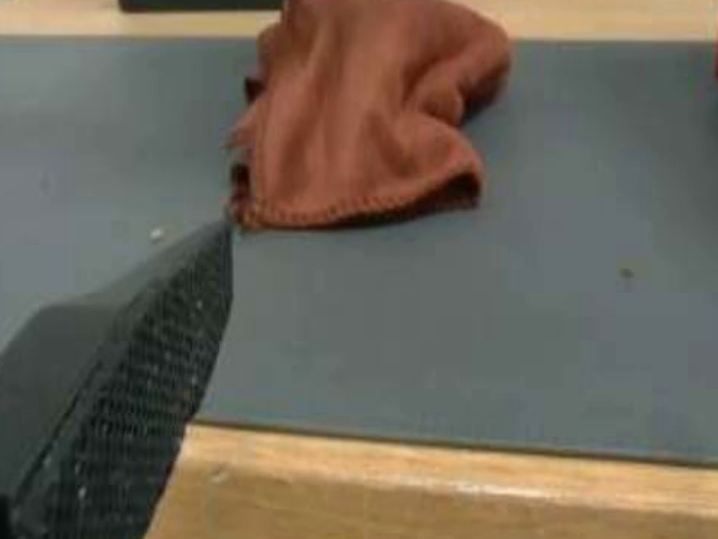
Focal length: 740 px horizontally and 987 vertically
The camera is separated from the surface at (715, 230) by 25.1 centimetres.
Looking at the surface at (101, 395) and the surface at (401, 33), the camera sits closer to the surface at (101, 395).
The distance from the camera to the surface at (197, 30) is 63.1 centimetres.
The surface at (589, 242) lies at roughly 25.1 centimetres from the camera.
The surface at (367, 215) has a depth from the camera of 28.5 centimetres.
A string stretched from the surface at (367, 215) to the surface at (715, 230) would measure 13.0 centimetres.
In camera coordinates, the surface at (442, 183) has a depth of 27.8 centimetres.
The actual distance between the surface at (197, 30) and the surface at (589, 242) is close to 45.9 centimetres.
